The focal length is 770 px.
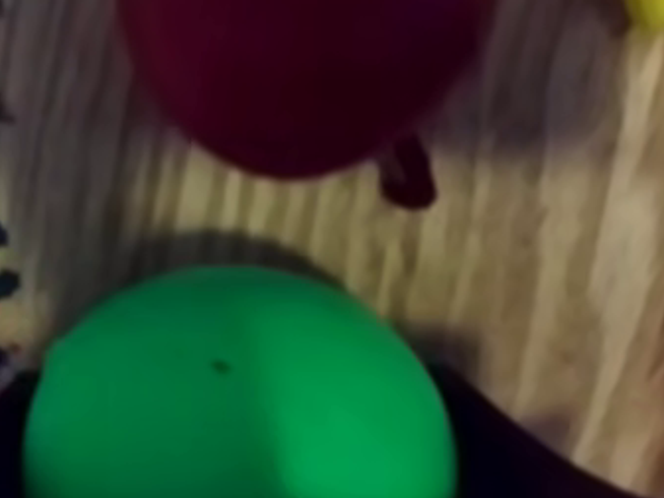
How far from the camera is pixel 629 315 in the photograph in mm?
153

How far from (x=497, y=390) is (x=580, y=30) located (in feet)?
0.243

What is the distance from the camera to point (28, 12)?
11.3 centimetres

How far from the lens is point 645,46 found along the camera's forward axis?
0.440 feet

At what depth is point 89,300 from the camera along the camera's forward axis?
13.3 cm

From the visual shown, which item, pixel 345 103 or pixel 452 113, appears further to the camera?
pixel 452 113

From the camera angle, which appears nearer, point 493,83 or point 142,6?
point 142,6

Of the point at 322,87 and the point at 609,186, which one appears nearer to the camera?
the point at 322,87

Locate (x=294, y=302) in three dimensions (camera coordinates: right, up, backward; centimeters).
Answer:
(-0.5, -0.7, -10.4)

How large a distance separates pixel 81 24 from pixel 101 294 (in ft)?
0.159

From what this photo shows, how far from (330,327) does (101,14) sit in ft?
0.206

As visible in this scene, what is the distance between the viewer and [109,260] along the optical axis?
0.433 ft

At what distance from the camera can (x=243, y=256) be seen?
139 mm

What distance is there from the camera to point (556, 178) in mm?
141

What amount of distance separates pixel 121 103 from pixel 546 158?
0.078 meters

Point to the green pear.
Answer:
(243, 471)

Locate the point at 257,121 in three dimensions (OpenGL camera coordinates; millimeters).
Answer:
(-9, 16, -94)

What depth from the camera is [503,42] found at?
13.2 centimetres
